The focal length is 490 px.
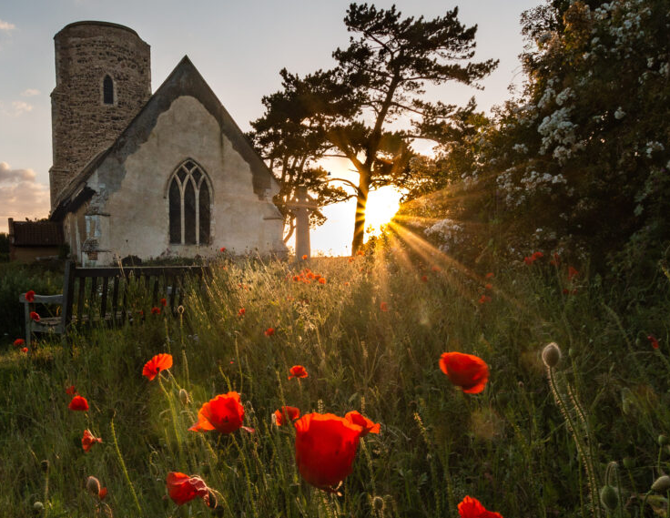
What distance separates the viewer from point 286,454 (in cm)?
208

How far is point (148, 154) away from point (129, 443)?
13331 millimetres

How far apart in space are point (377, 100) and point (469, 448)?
19.8m

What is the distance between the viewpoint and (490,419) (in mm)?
2109

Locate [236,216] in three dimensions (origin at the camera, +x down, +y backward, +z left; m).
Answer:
(-1.48, -16.51, 3.39)

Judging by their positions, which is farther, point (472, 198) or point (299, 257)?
point (299, 257)

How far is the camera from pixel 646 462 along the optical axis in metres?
1.97

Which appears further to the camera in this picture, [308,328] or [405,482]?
[308,328]

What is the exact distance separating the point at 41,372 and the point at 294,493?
395cm

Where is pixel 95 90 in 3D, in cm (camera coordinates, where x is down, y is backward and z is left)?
(-843, -2357, 1201)

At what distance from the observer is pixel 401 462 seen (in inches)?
74.5

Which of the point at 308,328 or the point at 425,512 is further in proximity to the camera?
the point at 308,328

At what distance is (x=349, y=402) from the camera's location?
2.47m

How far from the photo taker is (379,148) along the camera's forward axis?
2101cm

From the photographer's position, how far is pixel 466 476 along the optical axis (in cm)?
194

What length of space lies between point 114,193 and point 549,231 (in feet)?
41.8

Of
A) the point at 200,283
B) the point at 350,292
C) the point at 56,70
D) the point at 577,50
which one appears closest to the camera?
the point at 350,292

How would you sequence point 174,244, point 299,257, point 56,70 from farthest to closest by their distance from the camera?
point 56,70 → point 174,244 → point 299,257

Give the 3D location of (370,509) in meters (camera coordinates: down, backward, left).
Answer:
(0.97, -1.97, -0.13)

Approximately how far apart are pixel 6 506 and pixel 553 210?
521 centimetres

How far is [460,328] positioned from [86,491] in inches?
87.7

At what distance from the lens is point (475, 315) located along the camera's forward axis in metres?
3.30

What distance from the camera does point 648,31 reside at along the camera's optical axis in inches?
185
